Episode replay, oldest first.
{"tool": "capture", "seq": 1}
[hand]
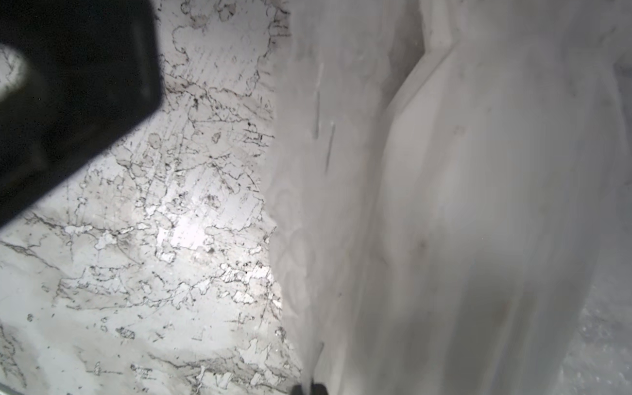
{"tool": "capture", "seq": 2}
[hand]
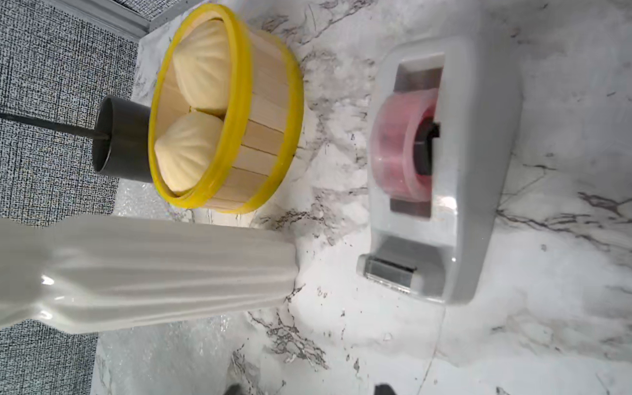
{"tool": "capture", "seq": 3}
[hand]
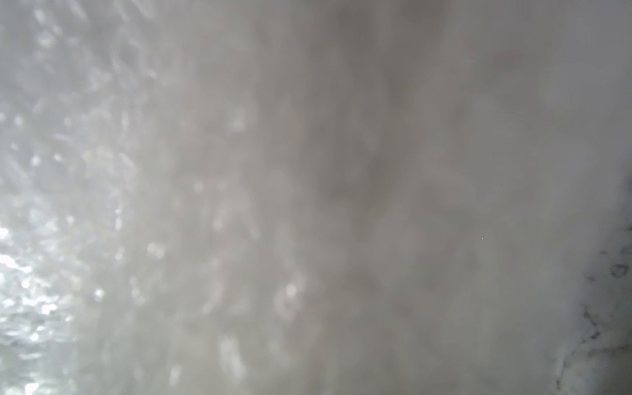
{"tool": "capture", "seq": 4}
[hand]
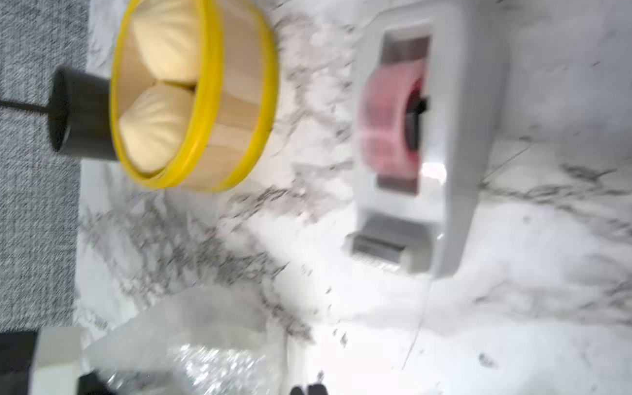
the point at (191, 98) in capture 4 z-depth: 10.2 in
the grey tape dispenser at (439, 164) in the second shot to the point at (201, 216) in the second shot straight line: 12.0 in
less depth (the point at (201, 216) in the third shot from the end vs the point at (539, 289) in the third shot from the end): the point at (539, 289) in the third shot from the end
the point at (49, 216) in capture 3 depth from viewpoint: 3.4 in
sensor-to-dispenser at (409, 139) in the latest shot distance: 5.4 in
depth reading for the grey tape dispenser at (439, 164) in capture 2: 5.7 in
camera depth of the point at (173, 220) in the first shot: 6.8 in
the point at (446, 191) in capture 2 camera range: 5.8 in
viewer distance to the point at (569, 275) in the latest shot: 5.5 in
